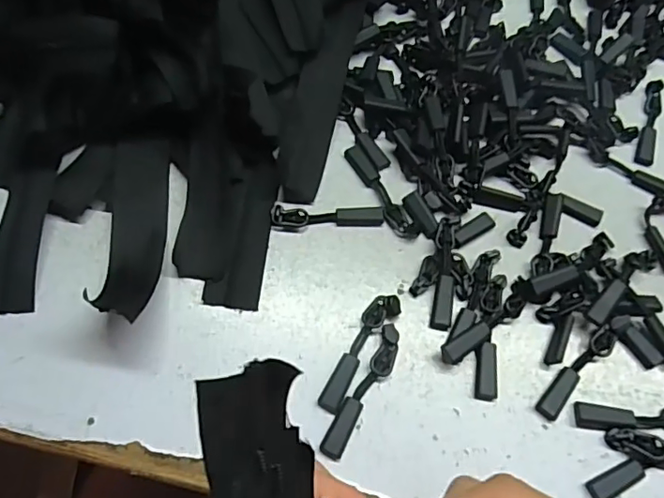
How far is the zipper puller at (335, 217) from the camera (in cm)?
26.9
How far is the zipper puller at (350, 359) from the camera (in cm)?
23.8
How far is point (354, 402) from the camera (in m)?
0.227
